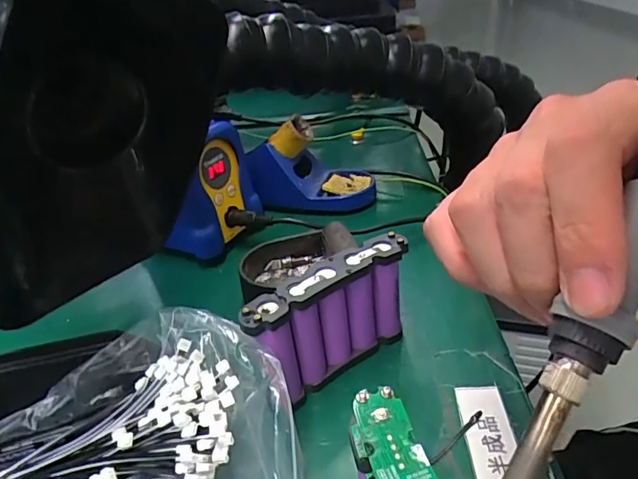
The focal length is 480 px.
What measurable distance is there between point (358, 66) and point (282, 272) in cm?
30.0

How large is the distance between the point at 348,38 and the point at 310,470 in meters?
0.461

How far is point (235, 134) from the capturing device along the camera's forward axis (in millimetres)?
455

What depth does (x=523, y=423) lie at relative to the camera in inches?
10.90

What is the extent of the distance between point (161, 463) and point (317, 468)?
0.301 feet

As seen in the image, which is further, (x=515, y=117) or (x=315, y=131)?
(x=515, y=117)

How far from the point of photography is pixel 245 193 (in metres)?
0.494

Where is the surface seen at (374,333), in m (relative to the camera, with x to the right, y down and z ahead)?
(0.038, 0.064, 0.329)

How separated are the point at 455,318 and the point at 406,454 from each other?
204 millimetres

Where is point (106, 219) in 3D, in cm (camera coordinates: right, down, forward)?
(-13.4, -1.3, 30.5)

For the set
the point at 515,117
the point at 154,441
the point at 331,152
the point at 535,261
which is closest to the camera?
the point at 535,261

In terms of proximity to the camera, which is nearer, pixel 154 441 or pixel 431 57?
pixel 154 441

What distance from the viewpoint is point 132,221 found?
31.8 centimetres

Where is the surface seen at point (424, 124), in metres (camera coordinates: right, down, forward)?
(0.163, -0.177, 0.742)

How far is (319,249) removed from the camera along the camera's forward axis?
0.435 m

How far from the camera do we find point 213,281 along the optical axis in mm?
434

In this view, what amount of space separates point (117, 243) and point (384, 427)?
213mm

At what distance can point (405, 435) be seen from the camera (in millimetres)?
175

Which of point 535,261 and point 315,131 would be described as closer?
point 535,261

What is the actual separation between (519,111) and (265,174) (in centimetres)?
70.4

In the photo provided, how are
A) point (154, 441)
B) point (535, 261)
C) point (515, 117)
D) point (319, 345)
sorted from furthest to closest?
point (515, 117), point (319, 345), point (154, 441), point (535, 261)

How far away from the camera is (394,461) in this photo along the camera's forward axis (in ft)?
0.547

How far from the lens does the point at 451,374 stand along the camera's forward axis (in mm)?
312
